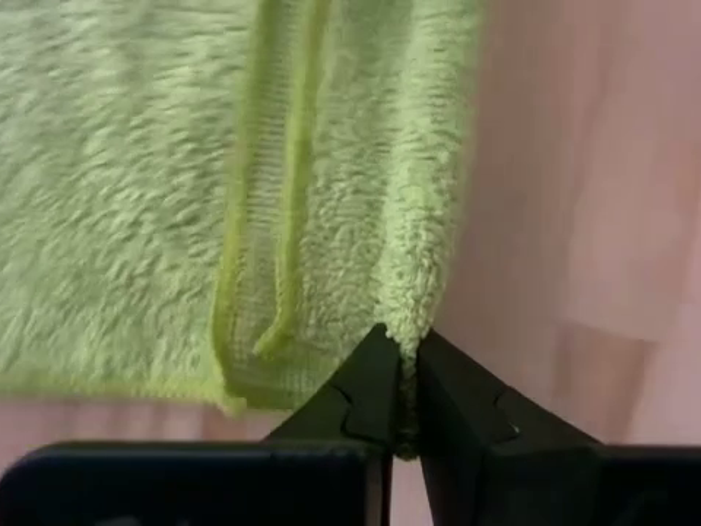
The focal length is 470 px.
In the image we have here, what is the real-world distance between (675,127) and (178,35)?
0.142 metres

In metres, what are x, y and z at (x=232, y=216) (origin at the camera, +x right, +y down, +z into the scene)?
(-0.028, -0.011, 0.114)

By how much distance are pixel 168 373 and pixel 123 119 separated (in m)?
0.061

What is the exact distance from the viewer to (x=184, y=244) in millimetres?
114

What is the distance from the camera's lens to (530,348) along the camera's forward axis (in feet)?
0.434

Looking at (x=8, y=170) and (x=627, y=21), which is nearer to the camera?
(x=8, y=170)

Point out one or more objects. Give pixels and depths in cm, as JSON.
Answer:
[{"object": "lime green microfiber towel", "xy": [117, 192], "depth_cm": 11.3}]

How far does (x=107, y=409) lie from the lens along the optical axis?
11.7 centimetres

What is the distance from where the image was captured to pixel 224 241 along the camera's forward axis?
114 millimetres

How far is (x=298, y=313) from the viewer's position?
11.4 centimetres

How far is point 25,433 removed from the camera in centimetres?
11.5

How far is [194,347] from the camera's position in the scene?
11.5cm

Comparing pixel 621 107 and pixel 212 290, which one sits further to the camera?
pixel 621 107

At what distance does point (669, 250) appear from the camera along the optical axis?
5.44 inches

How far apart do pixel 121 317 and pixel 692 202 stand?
0.164m

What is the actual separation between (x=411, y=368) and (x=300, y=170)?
54mm

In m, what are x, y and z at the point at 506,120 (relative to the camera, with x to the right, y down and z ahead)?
(0.044, -0.040, 0.132)

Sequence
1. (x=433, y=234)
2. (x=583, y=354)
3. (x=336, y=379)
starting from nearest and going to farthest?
(x=336, y=379) → (x=433, y=234) → (x=583, y=354)
